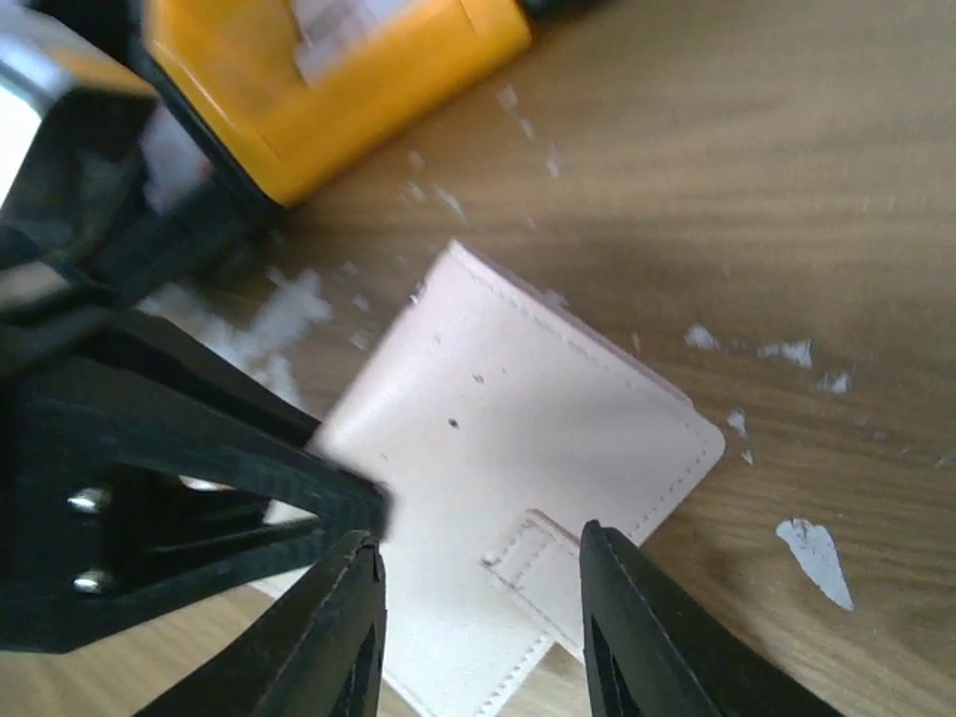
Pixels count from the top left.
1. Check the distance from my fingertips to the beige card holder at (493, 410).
Around 4.4 centimeters to the beige card holder at (493, 410).
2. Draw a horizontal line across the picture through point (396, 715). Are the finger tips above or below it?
The finger tips appear above point (396, 715) in the picture.
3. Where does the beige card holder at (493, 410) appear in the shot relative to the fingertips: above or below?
In the shot, the beige card holder at (493, 410) is above the fingertips.
